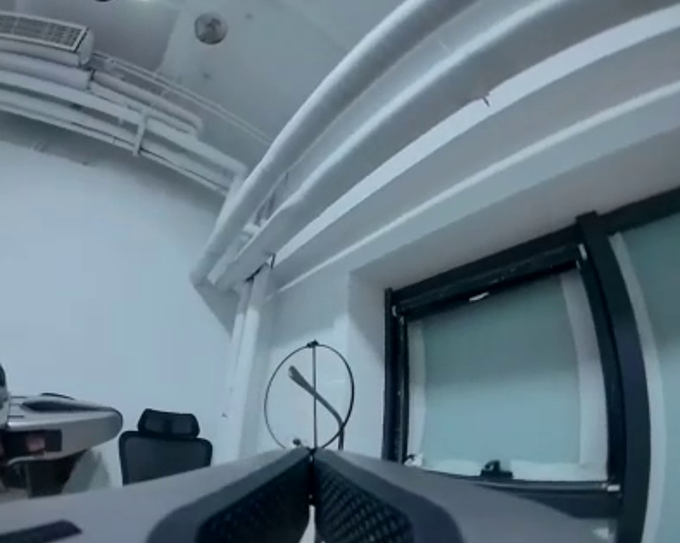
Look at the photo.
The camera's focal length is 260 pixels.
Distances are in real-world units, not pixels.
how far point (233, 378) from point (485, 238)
around 141.6 cm
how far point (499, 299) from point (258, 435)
around 151.8 cm
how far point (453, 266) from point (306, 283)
around 81.1 cm
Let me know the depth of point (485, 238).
around 96.2 cm
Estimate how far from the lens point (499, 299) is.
around 100.3 cm
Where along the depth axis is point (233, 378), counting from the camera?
around 131.1 cm
